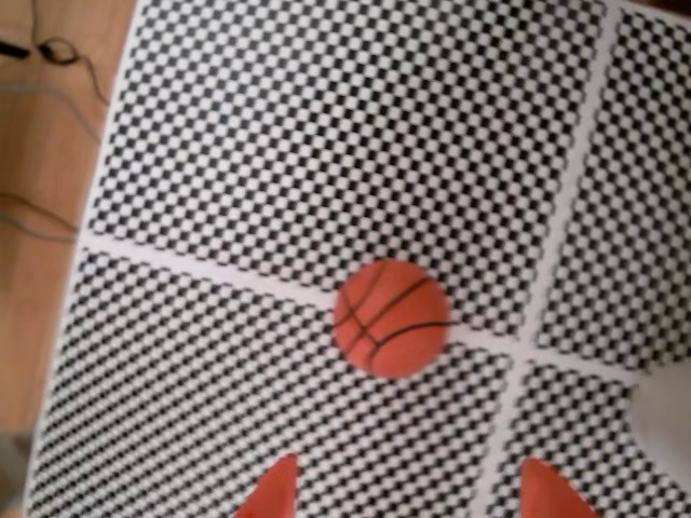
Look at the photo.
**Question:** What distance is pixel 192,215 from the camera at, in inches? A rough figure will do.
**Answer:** 9 in or so.

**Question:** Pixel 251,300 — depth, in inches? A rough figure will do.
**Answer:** Looks like 9 in.

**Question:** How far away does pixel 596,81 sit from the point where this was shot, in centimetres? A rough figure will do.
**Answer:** It's 22 cm away.

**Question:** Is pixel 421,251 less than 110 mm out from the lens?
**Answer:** Nope.

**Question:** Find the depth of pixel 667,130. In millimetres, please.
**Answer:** About 217 mm.

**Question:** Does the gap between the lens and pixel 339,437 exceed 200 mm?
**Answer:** Yep.

